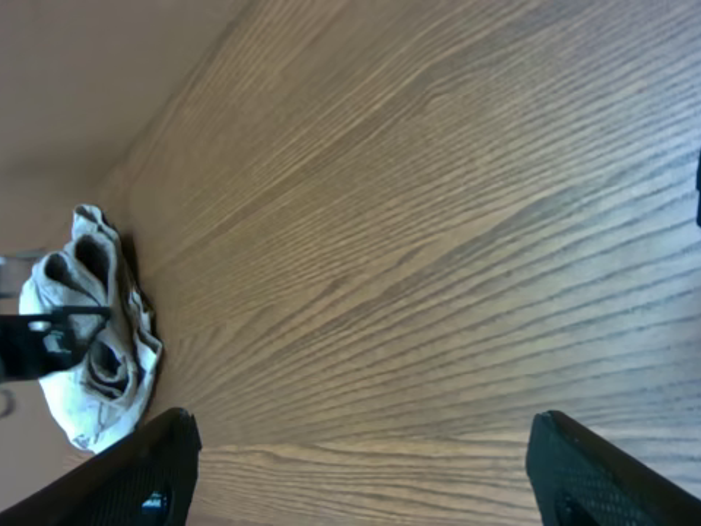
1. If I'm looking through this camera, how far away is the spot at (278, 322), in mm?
410
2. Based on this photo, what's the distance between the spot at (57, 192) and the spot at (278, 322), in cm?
45.2
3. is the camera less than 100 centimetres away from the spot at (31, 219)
yes
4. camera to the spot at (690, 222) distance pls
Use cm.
20.2
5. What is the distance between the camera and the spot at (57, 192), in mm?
663
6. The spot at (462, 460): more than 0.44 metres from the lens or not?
no
